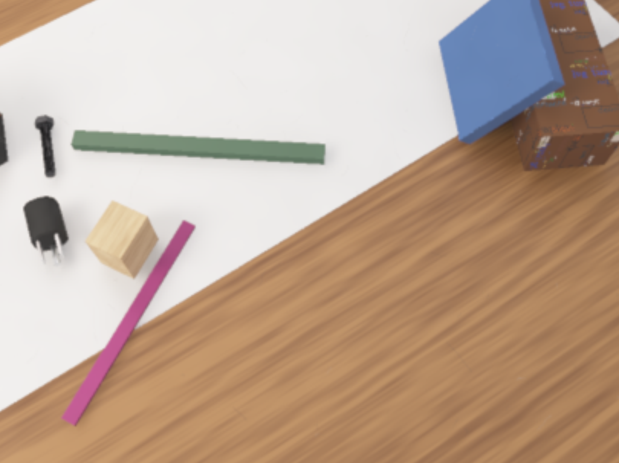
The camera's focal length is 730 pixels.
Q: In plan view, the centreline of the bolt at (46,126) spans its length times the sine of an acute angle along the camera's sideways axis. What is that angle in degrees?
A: 14°.
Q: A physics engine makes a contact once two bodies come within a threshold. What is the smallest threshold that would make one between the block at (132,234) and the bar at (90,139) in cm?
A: 6 cm.
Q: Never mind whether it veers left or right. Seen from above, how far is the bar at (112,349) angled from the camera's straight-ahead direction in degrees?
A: 27°.
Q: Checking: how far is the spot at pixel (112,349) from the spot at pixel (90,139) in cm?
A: 15 cm.
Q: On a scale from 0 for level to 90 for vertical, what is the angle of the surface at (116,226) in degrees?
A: 0°.
